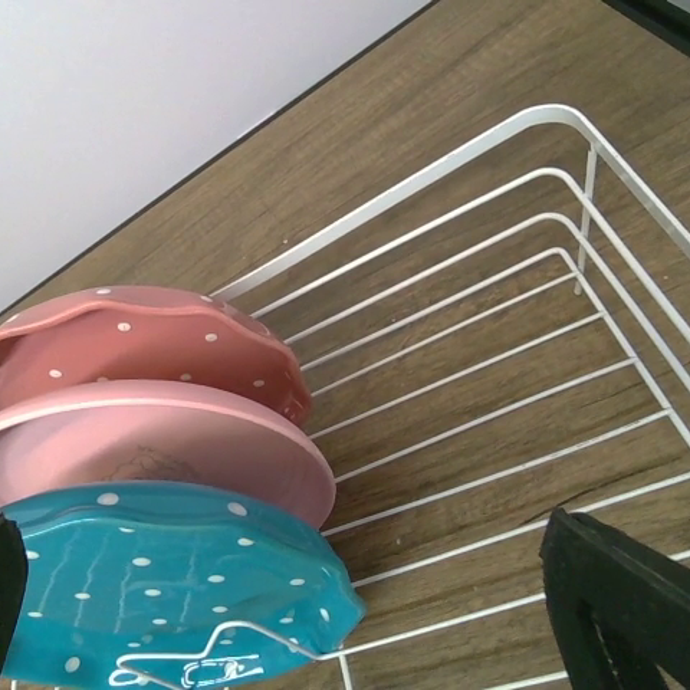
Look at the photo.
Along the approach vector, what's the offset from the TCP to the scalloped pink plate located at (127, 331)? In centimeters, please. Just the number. 16.8
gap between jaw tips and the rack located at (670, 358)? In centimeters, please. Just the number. 25.5
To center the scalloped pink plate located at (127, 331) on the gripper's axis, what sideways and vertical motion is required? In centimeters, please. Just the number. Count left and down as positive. +7.2, +3.4
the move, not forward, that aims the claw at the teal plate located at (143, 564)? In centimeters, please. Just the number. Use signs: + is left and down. +5.5, +10.2
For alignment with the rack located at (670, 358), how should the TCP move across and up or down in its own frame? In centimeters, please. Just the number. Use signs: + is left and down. -18.6, +4.7
